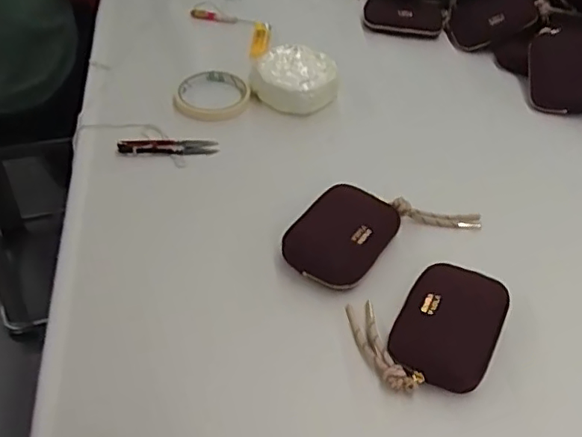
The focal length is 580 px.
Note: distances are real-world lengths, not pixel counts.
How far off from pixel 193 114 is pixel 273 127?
9.6 centimetres

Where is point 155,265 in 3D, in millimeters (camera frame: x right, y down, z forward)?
(-139, 50, 628)

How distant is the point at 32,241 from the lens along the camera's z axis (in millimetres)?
1701

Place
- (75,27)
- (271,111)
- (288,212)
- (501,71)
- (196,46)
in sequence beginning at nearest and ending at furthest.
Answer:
(288,212) < (271,111) < (501,71) < (196,46) < (75,27)

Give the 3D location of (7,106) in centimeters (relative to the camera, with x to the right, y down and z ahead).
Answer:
(-50.0, -19.8, 110.2)

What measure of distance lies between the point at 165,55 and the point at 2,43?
0.348m

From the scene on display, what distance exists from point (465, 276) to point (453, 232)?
75 mm

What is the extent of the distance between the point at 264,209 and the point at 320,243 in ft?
0.391

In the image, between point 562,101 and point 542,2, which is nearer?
point 562,101

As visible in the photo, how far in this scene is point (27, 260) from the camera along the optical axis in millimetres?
1727

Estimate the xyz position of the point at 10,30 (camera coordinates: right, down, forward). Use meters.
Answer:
(-0.483, -0.327, 1.078)

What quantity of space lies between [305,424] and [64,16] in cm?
86.1

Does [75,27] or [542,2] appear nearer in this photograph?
[542,2]

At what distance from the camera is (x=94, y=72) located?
0.763 m

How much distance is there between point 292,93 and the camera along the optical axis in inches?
27.67

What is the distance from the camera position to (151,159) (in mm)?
659

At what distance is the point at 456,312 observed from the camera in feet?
1.600

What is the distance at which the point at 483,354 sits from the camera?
0.466m

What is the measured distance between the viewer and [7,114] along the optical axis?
43.65 inches

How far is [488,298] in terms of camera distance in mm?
497

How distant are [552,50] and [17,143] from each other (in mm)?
945

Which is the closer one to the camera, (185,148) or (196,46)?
(185,148)

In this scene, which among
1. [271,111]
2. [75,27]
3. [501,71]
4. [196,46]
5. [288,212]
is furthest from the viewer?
[75,27]
